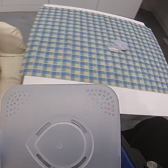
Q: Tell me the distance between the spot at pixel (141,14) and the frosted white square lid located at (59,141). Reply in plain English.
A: 2.153 m or so.
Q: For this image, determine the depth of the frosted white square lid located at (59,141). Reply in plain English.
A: Roughly 0.086 m.
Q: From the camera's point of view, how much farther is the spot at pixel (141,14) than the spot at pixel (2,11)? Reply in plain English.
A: Around 0.555 m deeper.
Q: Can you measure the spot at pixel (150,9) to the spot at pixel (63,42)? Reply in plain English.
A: Approximately 2.044 m.
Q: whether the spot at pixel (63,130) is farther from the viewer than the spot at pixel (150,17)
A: no
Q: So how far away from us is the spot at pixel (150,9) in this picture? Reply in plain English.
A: It's 1.965 m away.
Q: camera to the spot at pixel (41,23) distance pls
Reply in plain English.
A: I'd say 0.578 m.
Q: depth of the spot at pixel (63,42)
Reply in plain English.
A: I'd estimate 0.539 m.
